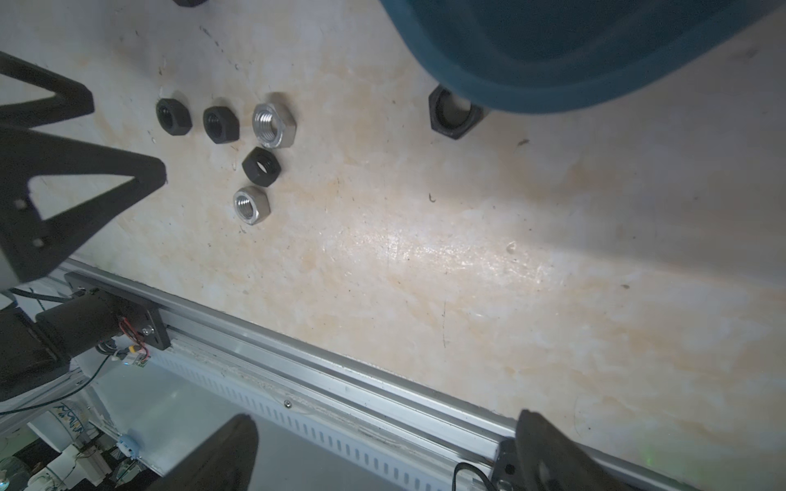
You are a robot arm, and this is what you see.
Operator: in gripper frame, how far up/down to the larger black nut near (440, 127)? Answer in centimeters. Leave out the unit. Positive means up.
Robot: 8.2
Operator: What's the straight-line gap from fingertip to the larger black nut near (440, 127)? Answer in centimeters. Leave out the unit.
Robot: 11.8
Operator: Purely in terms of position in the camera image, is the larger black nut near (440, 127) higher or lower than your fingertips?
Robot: higher
